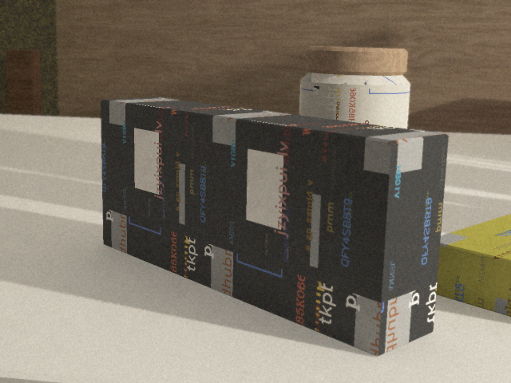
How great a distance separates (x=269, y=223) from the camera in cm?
32.1

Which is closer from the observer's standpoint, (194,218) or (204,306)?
(204,306)

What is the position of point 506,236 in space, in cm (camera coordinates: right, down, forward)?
(12.7, 2.3, 36.8)

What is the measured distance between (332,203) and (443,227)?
8.66 inches

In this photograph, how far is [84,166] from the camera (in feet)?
2.251

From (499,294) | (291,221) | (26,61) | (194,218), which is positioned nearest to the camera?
(291,221)

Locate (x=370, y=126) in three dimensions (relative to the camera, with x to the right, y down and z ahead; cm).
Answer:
(4.9, -2.8, 31.2)

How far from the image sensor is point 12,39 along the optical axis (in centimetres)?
350.1

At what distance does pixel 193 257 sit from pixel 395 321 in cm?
11.7

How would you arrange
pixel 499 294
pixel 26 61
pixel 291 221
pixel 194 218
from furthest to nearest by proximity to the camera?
1. pixel 26 61
2. pixel 194 218
3. pixel 499 294
4. pixel 291 221

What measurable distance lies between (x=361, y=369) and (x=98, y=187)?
0.364 meters

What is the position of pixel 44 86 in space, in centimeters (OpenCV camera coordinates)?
(-108.8, -54.1, 373.7)

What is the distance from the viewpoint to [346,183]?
0.286m

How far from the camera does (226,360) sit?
11.01 inches

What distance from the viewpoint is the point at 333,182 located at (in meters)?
0.291

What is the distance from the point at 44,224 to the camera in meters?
0.472

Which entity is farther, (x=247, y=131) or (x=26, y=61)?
(x=26, y=61)

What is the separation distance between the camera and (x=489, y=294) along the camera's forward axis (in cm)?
33.7

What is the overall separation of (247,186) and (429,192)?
0.083 meters

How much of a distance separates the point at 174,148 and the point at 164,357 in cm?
12.1

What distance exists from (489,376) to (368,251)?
0.211ft

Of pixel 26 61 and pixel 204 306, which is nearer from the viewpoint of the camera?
pixel 204 306

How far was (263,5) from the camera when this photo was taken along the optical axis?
325.2 centimetres
